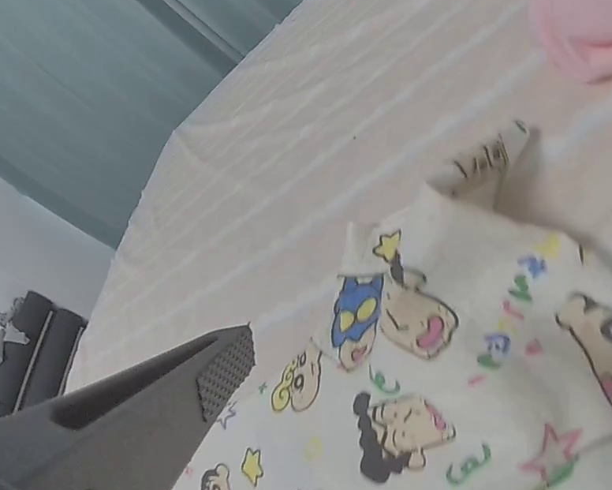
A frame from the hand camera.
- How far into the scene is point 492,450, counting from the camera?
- It's about 140 mm away.
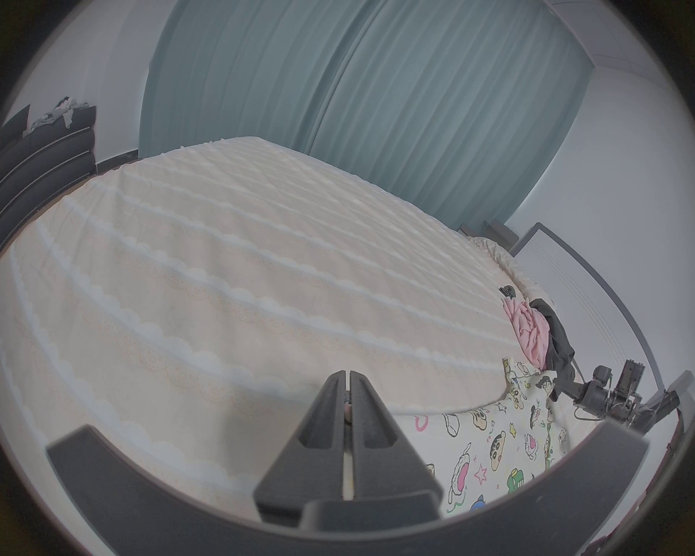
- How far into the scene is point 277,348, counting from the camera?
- It's about 159 mm away.
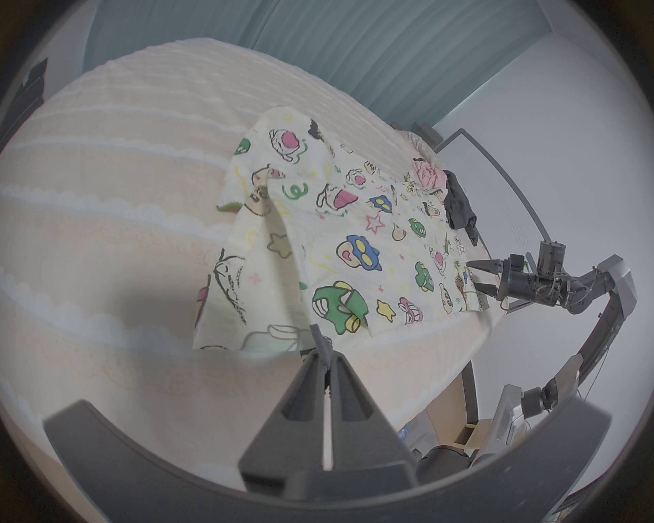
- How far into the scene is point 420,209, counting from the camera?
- It's about 367 mm away.
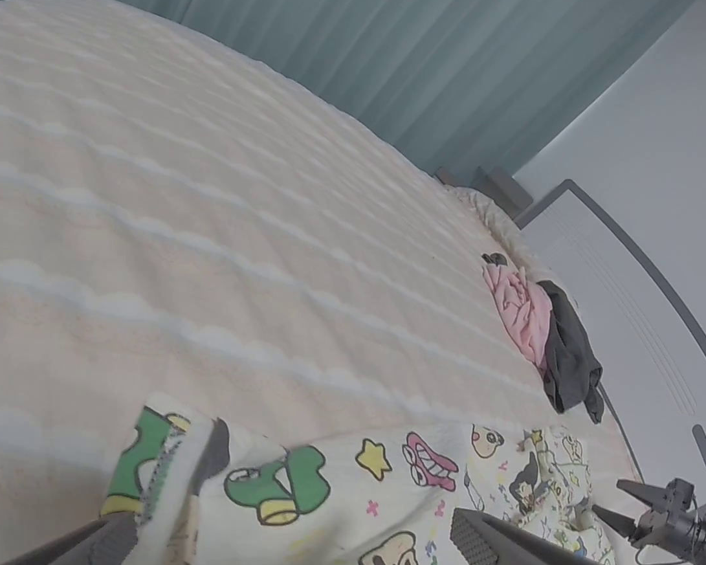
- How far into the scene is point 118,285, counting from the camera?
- It's about 154 mm away.
